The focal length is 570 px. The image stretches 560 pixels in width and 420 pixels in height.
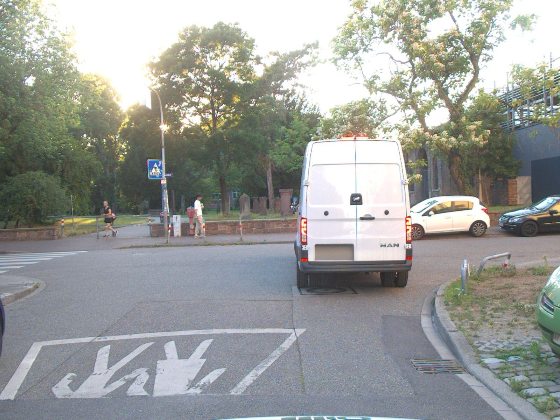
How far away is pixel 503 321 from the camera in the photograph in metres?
6.92

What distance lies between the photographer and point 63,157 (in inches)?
1379

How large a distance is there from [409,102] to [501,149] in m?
13.5

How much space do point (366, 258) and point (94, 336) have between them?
4.48 metres

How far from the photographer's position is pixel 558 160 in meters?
34.5

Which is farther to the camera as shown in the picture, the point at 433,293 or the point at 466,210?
the point at 466,210

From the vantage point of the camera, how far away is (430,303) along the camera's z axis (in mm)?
8902

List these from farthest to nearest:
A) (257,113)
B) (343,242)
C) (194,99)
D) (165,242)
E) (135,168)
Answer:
(135,168) > (194,99) > (257,113) > (165,242) > (343,242)

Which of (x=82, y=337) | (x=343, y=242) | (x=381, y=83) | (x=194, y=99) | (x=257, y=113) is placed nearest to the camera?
(x=82, y=337)

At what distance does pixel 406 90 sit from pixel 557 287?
2130cm

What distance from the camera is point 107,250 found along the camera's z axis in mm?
22899

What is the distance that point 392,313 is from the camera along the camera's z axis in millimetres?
8192

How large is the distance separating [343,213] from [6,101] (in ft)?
73.4

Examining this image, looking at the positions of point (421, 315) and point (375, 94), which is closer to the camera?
point (421, 315)

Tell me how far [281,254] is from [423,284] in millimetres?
6773

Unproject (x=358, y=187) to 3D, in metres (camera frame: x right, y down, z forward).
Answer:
(1.32, -0.35, 9.41)

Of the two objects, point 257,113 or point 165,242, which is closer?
point 165,242

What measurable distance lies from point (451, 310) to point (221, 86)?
35.7 meters

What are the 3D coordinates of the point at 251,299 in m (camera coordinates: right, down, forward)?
(-0.47, 1.39, 9.29)

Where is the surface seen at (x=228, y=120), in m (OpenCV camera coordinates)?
(-3.87, -6.40, 42.42)

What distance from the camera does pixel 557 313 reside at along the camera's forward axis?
5033 millimetres

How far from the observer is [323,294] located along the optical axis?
9.68 meters

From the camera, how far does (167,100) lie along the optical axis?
1608 inches
